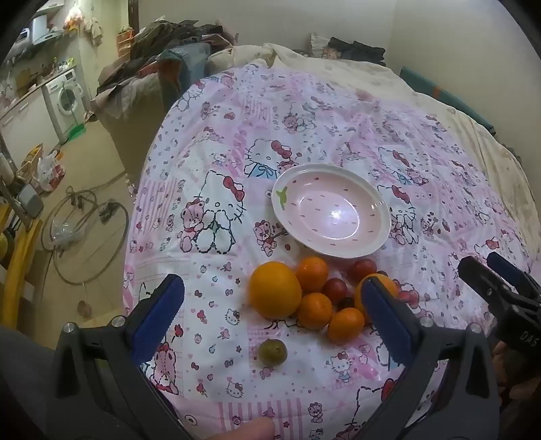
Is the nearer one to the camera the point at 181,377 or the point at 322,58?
the point at 181,377

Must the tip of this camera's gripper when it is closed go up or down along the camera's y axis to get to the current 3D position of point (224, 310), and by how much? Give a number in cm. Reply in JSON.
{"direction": "down", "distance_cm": 6.7}

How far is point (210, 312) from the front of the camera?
0.659 ft

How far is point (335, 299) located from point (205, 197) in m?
0.224

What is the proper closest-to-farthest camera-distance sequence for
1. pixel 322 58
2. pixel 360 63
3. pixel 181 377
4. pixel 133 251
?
pixel 181 377 → pixel 133 251 → pixel 360 63 → pixel 322 58

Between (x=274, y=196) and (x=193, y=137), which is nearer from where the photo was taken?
(x=274, y=196)

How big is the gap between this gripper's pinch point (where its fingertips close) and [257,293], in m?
0.080

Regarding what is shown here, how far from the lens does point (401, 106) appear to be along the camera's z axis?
75.0 centimetres

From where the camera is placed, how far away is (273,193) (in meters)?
0.315

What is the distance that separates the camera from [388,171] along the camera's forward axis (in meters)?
0.411

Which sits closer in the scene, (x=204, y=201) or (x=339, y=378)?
(x=339, y=378)

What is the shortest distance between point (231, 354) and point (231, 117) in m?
0.467

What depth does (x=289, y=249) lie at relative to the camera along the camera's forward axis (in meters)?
0.277

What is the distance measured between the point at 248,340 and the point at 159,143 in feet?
1.230

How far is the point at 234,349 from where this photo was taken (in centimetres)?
18.1

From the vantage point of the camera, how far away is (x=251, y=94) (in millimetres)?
539

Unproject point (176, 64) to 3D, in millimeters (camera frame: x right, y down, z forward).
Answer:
(-217, -348, 345)

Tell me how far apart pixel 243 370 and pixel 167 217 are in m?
0.236

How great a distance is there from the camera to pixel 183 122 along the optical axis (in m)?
0.394

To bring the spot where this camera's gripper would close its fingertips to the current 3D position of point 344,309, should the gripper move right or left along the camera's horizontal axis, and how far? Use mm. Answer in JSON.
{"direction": "right", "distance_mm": 81}

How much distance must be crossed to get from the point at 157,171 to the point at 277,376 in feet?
1.227

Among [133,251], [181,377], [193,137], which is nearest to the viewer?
[181,377]

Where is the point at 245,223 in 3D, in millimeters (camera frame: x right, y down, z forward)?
(-35, 8, 282)

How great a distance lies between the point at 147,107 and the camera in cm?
56.7

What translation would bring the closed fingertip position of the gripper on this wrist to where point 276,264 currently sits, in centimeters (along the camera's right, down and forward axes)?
(0.5, 1.5, 8.5)

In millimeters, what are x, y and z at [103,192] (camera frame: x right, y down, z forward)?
(-995, -148, 934)

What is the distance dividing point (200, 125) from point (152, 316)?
437 mm
